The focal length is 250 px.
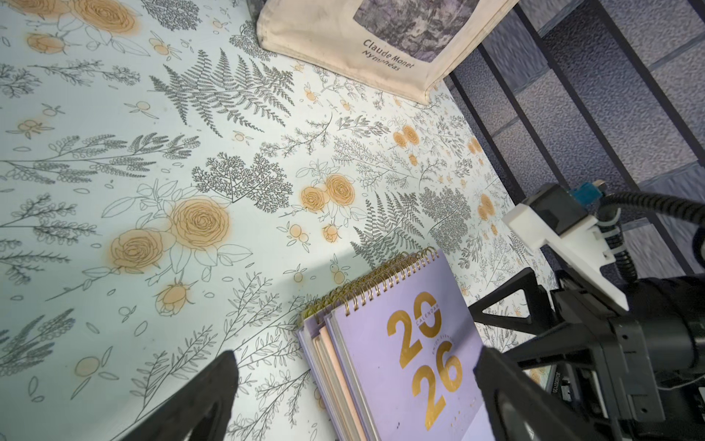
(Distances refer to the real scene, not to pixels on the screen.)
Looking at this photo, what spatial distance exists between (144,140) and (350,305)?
7.93 inches

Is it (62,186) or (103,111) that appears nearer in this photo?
(62,186)

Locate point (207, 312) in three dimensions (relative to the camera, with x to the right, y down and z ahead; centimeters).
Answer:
(-10.6, 6.2, 17.7)

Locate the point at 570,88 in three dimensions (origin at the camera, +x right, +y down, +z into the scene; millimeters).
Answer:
(460, -262, 530)

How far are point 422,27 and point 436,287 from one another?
32.7cm

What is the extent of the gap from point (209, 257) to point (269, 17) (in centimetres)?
27.9

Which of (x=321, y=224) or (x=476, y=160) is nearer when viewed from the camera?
(x=321, y=224)

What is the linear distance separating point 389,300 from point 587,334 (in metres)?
0.127

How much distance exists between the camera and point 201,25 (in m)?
0.268

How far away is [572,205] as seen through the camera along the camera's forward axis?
0.183 metres

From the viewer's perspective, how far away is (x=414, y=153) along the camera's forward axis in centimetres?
42.5

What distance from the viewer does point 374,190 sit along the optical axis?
329mm

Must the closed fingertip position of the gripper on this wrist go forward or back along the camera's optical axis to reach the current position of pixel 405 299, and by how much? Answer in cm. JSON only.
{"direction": "forward", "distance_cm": 11.5}

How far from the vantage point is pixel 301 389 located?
192 millimetres

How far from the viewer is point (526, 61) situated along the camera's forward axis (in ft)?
1.868

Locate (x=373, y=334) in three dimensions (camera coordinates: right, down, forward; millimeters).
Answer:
(13, 79, 182)

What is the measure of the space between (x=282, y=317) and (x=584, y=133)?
688 mm

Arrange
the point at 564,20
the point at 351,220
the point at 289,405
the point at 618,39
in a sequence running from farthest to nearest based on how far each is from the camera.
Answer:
the point at 564,20, the point at 618,39, the point at 351,220, the point at 289,405

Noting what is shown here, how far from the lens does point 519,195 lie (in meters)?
0.639

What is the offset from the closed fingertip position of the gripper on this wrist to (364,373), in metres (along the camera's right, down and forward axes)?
(0.006, 0.046, 0.071)

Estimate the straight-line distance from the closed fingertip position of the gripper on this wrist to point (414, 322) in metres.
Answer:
0.125

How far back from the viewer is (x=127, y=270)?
0.161 metres

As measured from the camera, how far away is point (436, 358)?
0.677 ft

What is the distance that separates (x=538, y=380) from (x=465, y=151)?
0.412 m

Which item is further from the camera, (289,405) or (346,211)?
(346,211)

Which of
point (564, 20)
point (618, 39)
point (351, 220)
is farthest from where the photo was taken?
point (564, 20)

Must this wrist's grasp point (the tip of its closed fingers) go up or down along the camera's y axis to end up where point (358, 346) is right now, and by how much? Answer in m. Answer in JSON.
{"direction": "down", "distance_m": 0.033}
